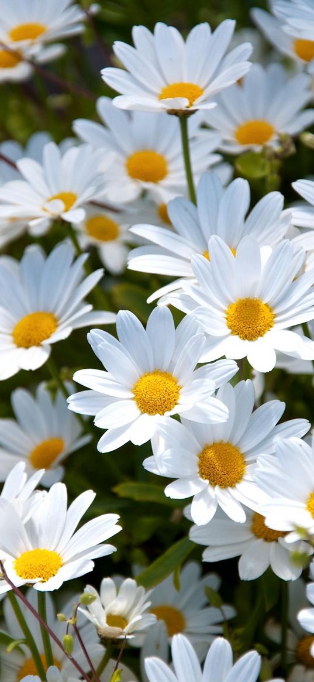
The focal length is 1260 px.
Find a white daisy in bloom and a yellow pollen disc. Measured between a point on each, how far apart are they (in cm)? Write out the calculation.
White daisy in bloom: pixel (148, 379), depth ≈ 35.2 cm
Yellow pollen disc: pixel (249, 318), depth ≈ 35.3 cm
Gap across the image ≈ 3.3 cm
Depth gap = 35.3 − 35.2 = 0.1 cm
Straight-line distance = √(gap across the image² + depth gap²) = √(3.3² + 0.1²) = 3.3 cm
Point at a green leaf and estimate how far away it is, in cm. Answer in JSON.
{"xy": [165, 564], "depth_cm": 36.5}
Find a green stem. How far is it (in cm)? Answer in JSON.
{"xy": [187, 157], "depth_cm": 40.0}
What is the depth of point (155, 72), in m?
0.402
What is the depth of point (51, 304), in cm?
41.1
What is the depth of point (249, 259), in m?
0.354
